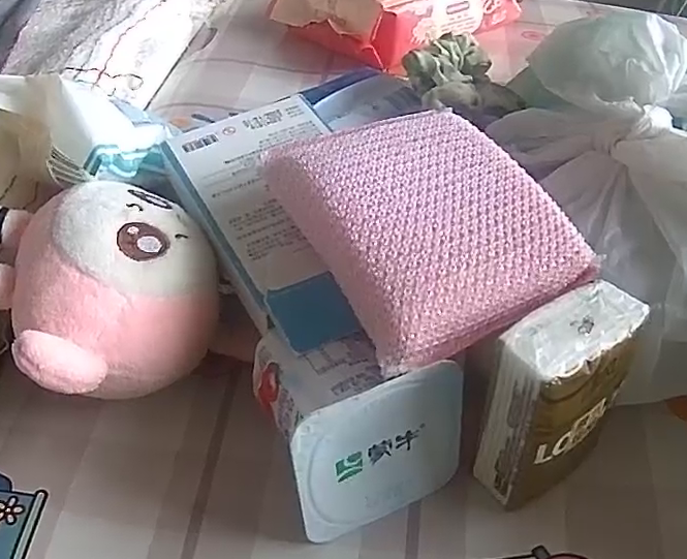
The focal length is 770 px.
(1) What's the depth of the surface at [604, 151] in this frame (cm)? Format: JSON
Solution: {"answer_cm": 31.3}
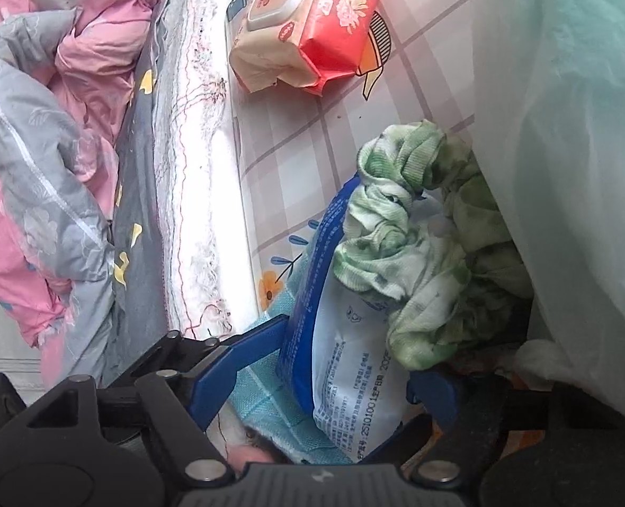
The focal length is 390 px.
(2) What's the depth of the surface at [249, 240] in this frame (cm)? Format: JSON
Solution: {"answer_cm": 31.0}
